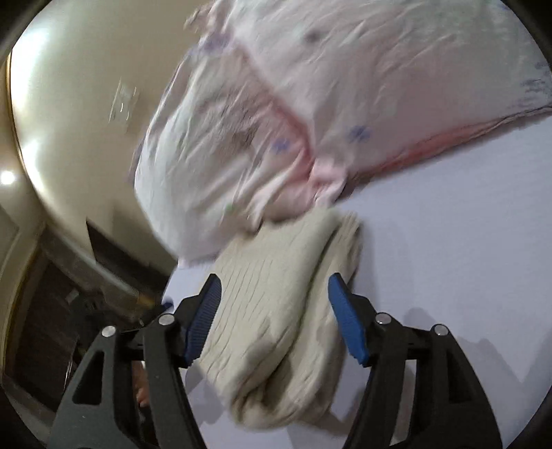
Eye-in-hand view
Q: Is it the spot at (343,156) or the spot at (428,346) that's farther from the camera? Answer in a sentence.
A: Ranking the spot at (343,156) and the spot at (428,346) by depth, the farther comes out as the spot at (343,156).
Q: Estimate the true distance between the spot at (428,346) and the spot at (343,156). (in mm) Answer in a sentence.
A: The Euclidean distance from the spot at (428,346) to the spot at (343,156) measures 233 mm.
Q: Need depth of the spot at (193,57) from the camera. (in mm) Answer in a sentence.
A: The distance between the lens and the spot at (193,57) is 231 mm.
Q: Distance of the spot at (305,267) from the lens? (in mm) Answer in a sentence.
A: Judging by eye, the spot at (305,267) is 191 mm from the camera.
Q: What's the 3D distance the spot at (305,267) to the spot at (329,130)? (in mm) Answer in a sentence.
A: distance from the spot at (305,267) to the spot at (329,130) is roughly 160 mm
